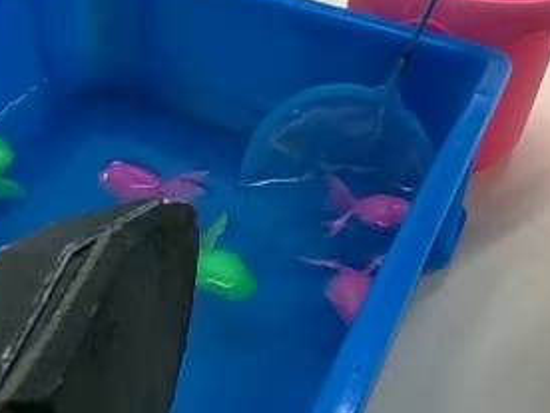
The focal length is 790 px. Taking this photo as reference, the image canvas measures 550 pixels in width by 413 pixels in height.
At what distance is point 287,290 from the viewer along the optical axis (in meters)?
0.269

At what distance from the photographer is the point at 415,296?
282 millimetres

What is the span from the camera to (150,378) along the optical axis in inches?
3.25

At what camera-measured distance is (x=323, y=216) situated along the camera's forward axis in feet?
0.975

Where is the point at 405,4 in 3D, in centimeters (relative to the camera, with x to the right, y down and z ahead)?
(4.8, -7.4, 29.2)

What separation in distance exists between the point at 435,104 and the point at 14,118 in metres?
0.159

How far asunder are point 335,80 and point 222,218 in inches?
2.66

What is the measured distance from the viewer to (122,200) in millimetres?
305

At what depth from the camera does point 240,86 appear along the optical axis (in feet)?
1.067

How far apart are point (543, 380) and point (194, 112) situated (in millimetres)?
179

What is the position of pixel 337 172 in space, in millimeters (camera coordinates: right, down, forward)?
(24, -13, 300)

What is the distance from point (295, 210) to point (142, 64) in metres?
0.094

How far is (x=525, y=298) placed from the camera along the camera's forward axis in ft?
0.941

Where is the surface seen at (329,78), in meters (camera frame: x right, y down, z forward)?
(0.021, -0.048, 0.304)

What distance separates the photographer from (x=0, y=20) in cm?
30.0

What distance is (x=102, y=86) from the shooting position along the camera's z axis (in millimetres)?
349
